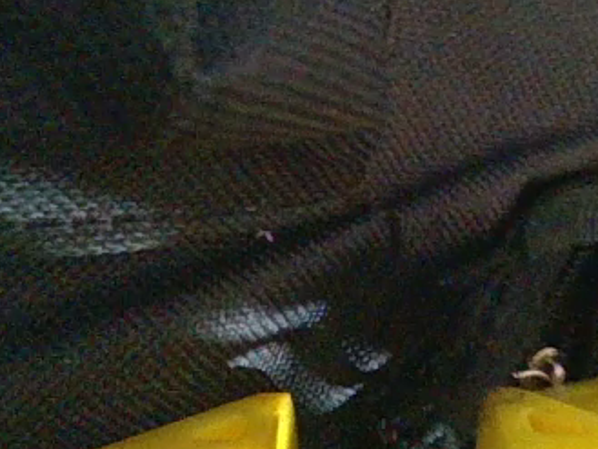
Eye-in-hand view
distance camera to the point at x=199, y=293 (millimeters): 81
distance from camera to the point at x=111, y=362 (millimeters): 78
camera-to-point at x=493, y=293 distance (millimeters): 92
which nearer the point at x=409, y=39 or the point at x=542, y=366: point at x=409, y=39
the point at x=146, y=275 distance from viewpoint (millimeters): 78
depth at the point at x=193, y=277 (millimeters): 80
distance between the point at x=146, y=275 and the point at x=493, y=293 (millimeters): 44
